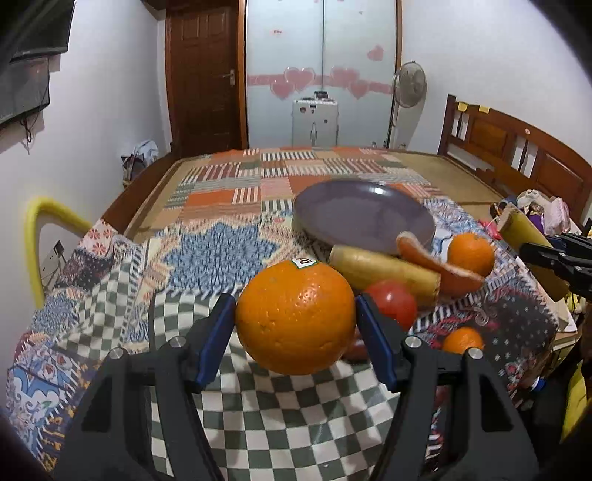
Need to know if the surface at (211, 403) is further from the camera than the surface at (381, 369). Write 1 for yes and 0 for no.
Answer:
1
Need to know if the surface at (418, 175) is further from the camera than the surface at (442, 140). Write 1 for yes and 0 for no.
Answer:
0
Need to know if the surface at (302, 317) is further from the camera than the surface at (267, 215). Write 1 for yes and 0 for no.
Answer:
0
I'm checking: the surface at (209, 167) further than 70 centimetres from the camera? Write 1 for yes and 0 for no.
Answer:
1
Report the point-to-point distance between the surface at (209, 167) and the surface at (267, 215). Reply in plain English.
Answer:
About 85.5 centimetres, straight-line.
